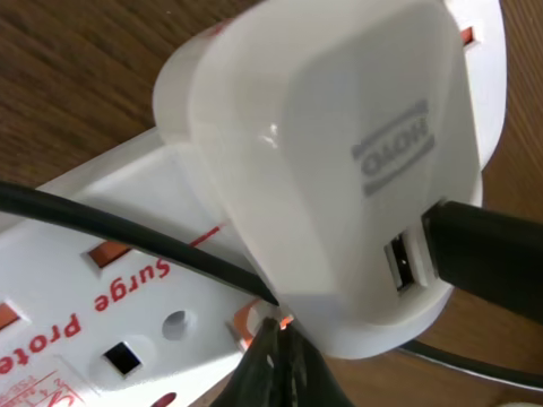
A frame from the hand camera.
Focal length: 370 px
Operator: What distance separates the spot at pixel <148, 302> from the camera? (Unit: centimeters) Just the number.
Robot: 7.8
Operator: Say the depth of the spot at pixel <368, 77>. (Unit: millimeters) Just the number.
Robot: 48
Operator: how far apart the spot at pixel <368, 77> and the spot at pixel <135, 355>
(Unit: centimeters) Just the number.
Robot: 7.3
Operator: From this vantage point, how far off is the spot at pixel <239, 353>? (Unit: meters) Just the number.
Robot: 0.095
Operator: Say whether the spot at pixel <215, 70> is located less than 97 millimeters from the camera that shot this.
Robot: Yep
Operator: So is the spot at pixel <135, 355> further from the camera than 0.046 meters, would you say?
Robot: Yep
